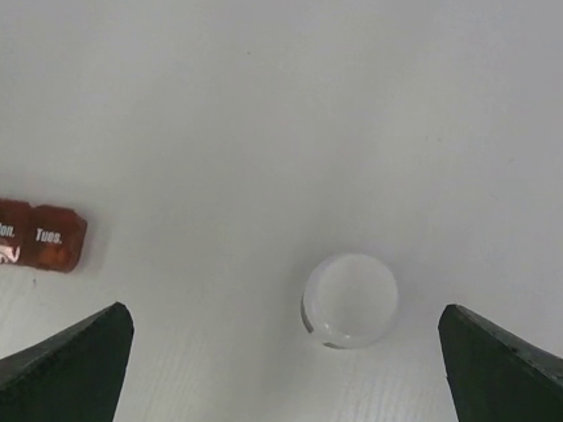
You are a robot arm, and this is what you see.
What distance separates the spot at (x=483, y=298) from the camera?
Answer: ~32.8 cm
Camera-to-spot at (x=526, y=95) range?
Answer: ~36.5 cm
How much more remote from the camera is the spot at (x=272, y=332) than the spot at (x=325, y=317)?
Answer: ~8.0 cm
What depth does the camera see the spot at (x=306, y=199) at?
Answer: ~34.6 cm
What depth does the camera see the spot at (x=28, y=154) at?
Answer: ~35.6 cm
What is the depth value of the spot at (x=198, y=384)?
Answer: ~31.5 cm
